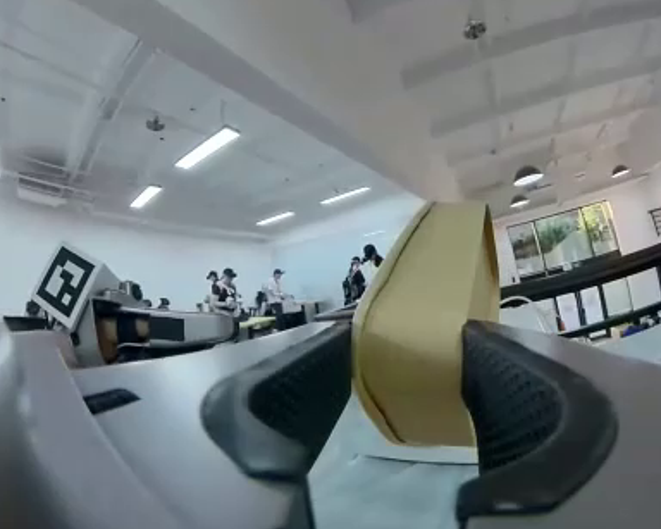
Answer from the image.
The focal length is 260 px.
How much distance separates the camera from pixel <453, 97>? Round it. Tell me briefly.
About 11 ft from the camera.
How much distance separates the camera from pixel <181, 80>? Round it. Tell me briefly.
About 9 ft from the camera.
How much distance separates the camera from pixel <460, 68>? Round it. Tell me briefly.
About 8 ft from the camera.
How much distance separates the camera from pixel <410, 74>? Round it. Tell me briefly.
About 9 ft from the camera.
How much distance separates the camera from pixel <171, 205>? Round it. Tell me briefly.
About 20 ft from the camera.
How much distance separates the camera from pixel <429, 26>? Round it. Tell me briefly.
About 7 ft from the camera.
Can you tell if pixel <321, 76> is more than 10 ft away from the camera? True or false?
false
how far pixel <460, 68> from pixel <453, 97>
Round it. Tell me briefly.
About 3 ft, straight-line.
